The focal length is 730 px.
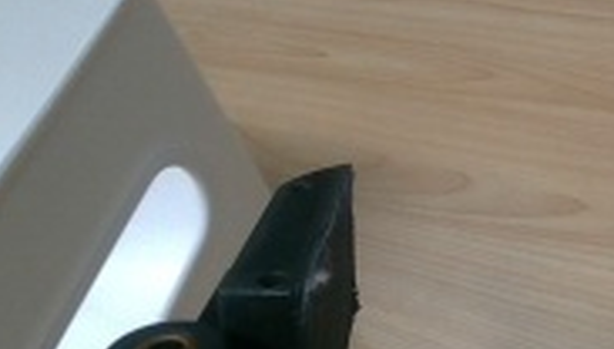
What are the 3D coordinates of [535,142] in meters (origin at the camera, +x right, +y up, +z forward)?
(0.096, 0.013, 0.295)

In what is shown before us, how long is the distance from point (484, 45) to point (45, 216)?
0.239 metres

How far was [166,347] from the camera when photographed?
0.235ft

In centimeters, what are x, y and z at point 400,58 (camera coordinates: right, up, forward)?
(4.8, 5.8, 36.7)

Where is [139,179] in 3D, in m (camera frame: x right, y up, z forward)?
(-0.044, -0.001, 0.205)

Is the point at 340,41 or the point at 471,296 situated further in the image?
the point at 340,41

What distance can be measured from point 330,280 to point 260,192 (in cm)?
18.2

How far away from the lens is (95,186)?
0.189 m

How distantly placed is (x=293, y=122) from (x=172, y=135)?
0.485ft

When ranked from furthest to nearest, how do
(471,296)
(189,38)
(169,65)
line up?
(189,38), (471,296), (169,65)

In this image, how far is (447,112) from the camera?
0.328 m

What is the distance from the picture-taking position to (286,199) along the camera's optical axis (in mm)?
95

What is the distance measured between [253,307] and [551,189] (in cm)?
22.8

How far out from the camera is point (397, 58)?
36.8 centimetres

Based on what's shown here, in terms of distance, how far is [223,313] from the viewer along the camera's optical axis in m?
0.074

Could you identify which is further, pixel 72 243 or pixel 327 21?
pixel 327 21

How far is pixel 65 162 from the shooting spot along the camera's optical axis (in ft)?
0.590

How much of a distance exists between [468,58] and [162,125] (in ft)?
0.599

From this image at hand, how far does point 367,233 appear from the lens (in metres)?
0.298

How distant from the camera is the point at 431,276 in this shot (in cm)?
27.1

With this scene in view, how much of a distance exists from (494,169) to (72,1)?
16.7 cm

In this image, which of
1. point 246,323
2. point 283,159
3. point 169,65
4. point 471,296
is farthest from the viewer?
point 283,159
